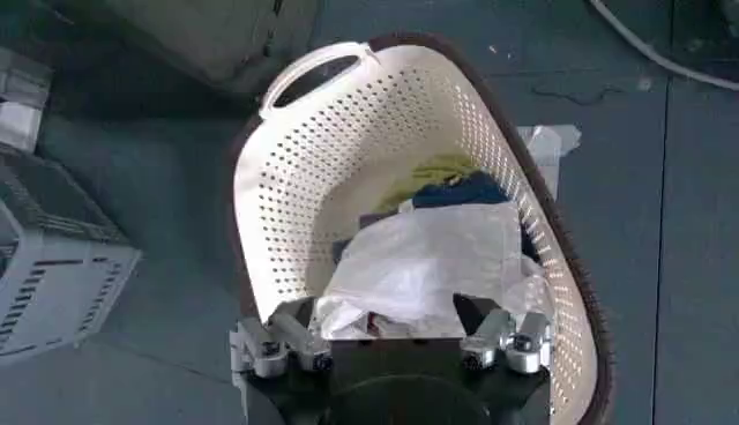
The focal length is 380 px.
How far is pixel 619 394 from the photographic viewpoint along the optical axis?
1.047 feet

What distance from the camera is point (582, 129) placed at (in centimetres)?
34.9

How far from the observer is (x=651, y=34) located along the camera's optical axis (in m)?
0.335

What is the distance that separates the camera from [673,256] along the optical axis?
1.033 ft

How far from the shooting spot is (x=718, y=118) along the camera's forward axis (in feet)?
1.026

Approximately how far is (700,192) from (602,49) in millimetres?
151

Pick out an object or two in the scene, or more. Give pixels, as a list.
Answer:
- laundry basket (288, 173)

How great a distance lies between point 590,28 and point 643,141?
0.118 metres

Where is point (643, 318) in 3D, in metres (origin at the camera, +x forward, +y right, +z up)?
(0.319, 0.233, -0.089)

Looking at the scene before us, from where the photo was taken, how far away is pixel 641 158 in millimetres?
330

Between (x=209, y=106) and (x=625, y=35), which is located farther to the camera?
(x=209, y=106)

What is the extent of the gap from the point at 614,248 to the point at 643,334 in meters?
0.074

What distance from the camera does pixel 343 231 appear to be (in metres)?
0.418

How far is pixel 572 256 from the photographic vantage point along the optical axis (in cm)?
23.0

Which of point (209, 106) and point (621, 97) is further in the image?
point (209, 106)

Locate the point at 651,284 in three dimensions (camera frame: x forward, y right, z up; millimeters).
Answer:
(319, 240, -60)

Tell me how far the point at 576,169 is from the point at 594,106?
59 mm
